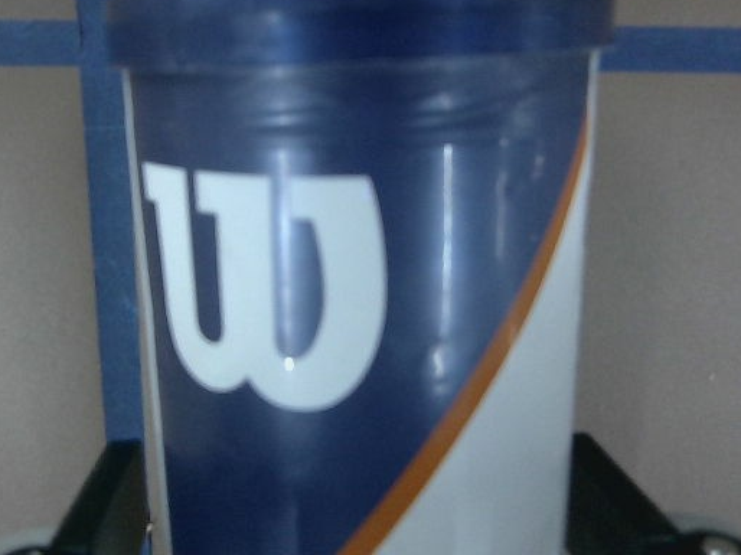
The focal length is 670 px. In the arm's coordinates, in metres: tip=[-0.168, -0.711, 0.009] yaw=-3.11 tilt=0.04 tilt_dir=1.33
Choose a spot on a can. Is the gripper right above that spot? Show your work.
Can: pixel (364, 224)
Spot straight below the gripper: (341, 432)
Error right in the image ≈ -0.001 m
Error up in the image ≈ 0.067 m
Image right, in the arm's axes = (cos(yaw), sin(yaw)) = (cos(-3.11), sin(-3.11)) = (-1.000, -0.032)
Image up, in the arm's axes = (-sin(yaw), cos(yaw)) = (0.032, -1.000)
Move = error right · image right + error up · image up = -0.001 · (-1.000, -0.032) + 0.067 · (0.032, -1.000) = (0.003, -0.067) m
New position = tip + move = (-0.168, -0.711) + (0.003, -0.067) = (-0.165, -0.778) m
Length of the move = √(0.003² + (-0.067)²) = 0.067 m
Lined up (within 0.02 m)? 0.067 ≥ 0.02, so no
